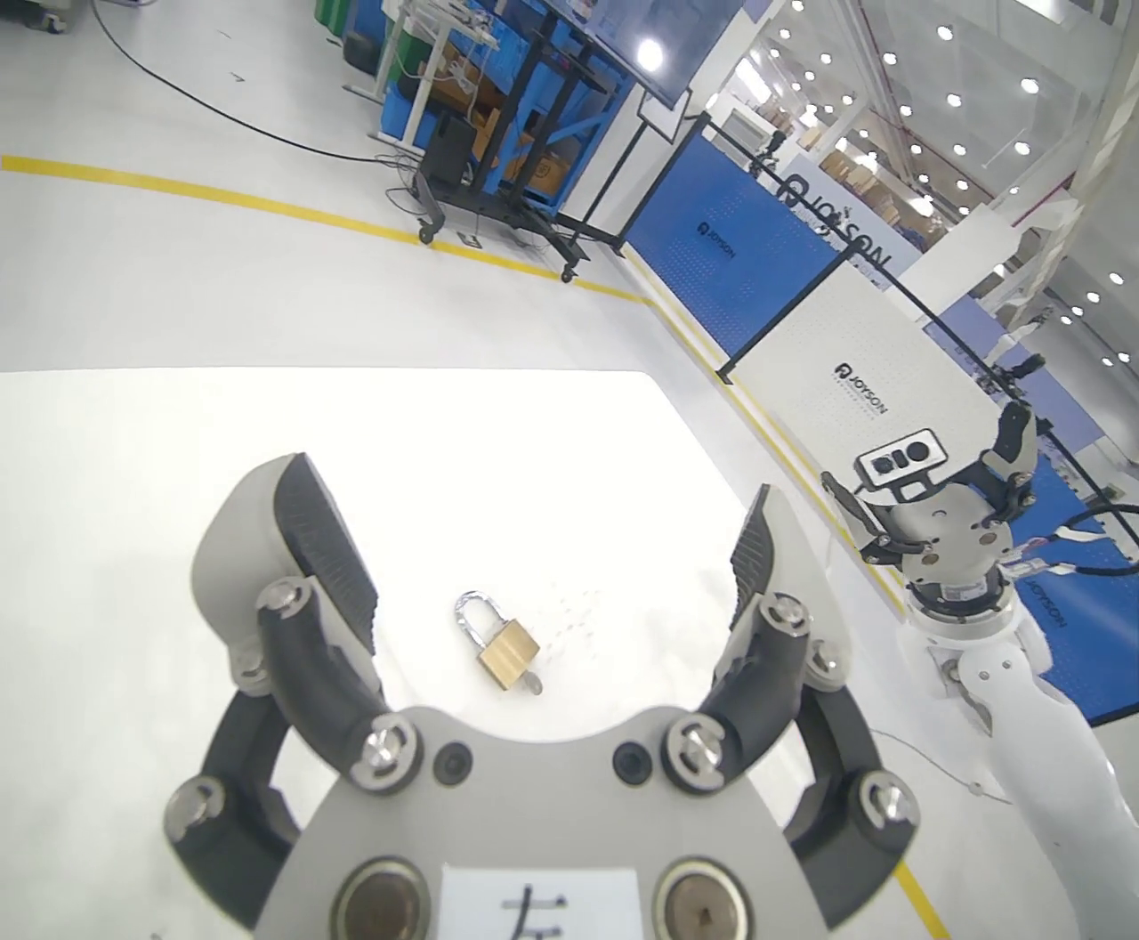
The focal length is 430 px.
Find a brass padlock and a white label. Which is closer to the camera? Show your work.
Brass padlock: at (512, 647), depth ≈ 32.8 cm
White label: at (484, 902), depth ≈ 4.7 cm
Comparison: 4.7 < 32.8
Answer: white label
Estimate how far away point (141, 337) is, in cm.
97.9
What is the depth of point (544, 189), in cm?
263.9
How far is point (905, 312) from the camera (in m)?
2.233
